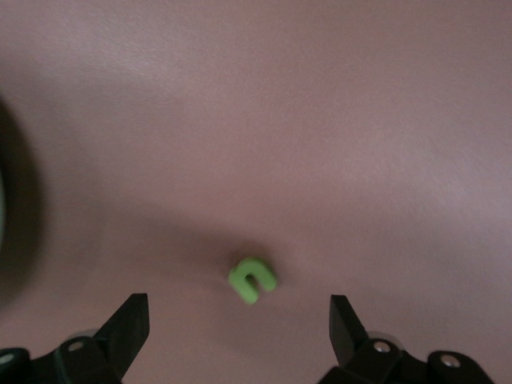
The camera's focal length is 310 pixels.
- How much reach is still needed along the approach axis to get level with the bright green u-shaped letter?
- 2.7 cm.
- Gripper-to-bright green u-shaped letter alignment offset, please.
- 0.2 cm right, 0.7 cm up.
